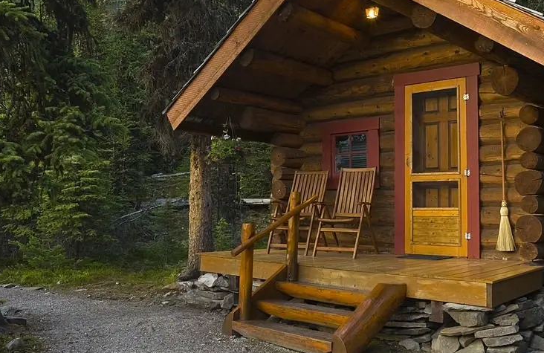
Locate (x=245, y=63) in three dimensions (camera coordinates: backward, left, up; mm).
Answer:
(-6915, 321, 1375)

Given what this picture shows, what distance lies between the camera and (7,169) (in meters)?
5.34

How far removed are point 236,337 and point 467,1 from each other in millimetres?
4015

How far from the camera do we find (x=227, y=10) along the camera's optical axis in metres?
10.3

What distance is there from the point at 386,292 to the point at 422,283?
345mm

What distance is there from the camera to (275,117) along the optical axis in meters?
7.98

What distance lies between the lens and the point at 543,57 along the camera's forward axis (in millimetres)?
4673

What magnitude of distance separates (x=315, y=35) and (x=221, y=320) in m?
3.79

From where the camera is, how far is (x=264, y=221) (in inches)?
602

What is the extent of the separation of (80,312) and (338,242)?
3658mm

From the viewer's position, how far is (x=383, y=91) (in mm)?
7562

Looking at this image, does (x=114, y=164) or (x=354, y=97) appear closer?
(x=354, y=97)

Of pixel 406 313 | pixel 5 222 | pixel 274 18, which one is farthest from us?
pixel 5 222

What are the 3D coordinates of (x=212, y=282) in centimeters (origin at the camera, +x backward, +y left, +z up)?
(-808, 84, -148)

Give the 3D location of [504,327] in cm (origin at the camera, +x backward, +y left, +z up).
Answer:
(-502, -203, -131)

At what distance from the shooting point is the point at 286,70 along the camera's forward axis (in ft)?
24.3

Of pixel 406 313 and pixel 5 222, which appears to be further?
pixel 5 222

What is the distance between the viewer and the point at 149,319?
7.34 m

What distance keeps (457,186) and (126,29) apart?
21.4ft

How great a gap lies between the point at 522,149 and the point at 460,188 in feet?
2.79

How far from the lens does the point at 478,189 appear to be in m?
6.61

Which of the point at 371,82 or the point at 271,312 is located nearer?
the point at 271,312

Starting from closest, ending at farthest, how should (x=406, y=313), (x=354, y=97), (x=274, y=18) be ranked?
(x=406, y=313) → (x=274, y=18) → (x=354, y=97)
